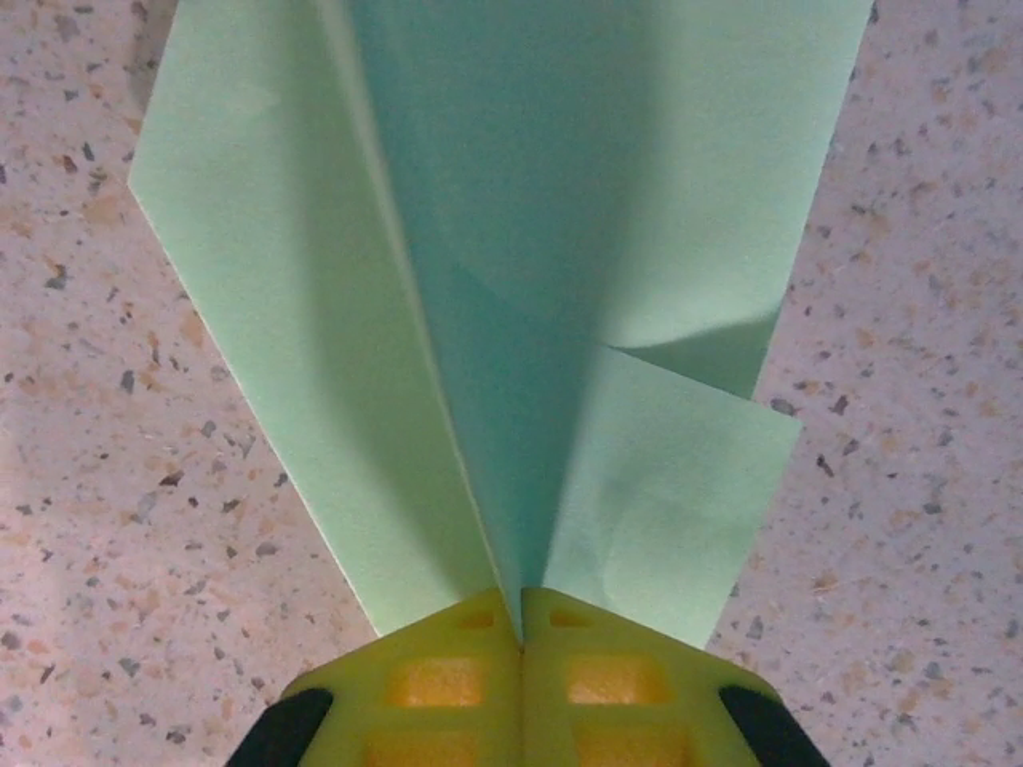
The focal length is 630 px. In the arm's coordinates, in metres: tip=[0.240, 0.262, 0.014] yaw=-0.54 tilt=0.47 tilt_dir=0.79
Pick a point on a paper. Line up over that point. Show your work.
Paper: pixel (480, 238)
Spot straight below the gripper: (520, 612)
Error right in the image ~ -0.005 m
Error up in the image ~ 0.057 m
Image right, in the arm's axes = (cos(yaw), sin(yaw)) = (cos(-0.54), sin(-0.54)) = (0.858, -0.514)
Image up, in the arm's axes = (-sin(yaw), cos(yaw)) = (0.514, 0.858)
Move = error right * image right + error up * image up = -0.005 * (0.858, -0.514) + 0.057 * (0.514, 0.858) = (0.025, 0.051) m
Goal = tip + move = (0.240, 0.262) + (0.025, 0.051) = (0.265, 0.313) m
Length of the move = sqrt(0.025**2 + 0.051**2) = 0.057 m
Lined up before moving (within 0.02 m)? 0.057 >= 0.02, so no
